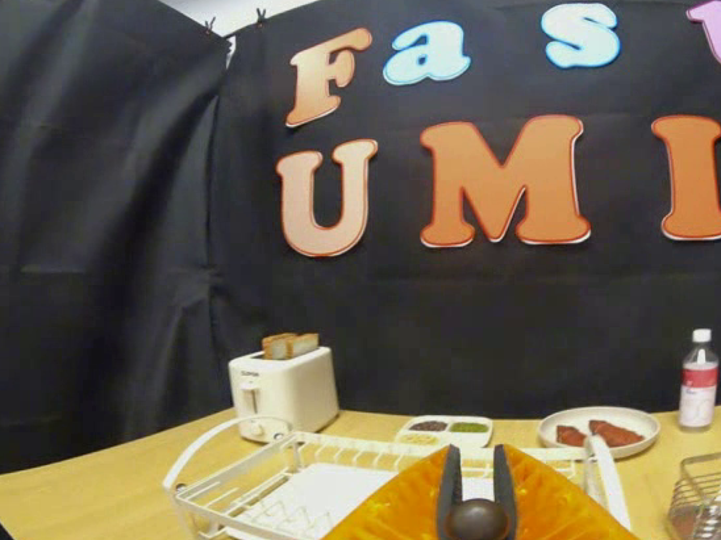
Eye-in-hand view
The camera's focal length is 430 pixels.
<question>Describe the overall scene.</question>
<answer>A light wooden table is set with a white toaster holding bread, a white dish rack, a divided dish, a plate of reddish-brown food, a bottle and a wire basket. Black fabric hangs behind it, decorated with large orange, light blue and pink letters. Orange and dark gripper parts are visible at the bottom of the view.</answer>
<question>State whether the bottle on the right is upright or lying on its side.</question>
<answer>Upright</answer>
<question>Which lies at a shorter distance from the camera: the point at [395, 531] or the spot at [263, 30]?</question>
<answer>the point at [395, 531]</answer>
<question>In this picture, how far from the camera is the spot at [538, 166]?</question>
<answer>about 78.6cm</answer>
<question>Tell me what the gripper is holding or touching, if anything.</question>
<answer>The gripper doesn't appear to be clearly holding anything, though a dark rounded piece sits between its dark prongs.</answer>
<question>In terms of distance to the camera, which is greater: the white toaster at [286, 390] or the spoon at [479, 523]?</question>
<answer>the white toaster</answer>
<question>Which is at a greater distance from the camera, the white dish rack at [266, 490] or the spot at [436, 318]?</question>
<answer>the spot at [436, 318]</answer>
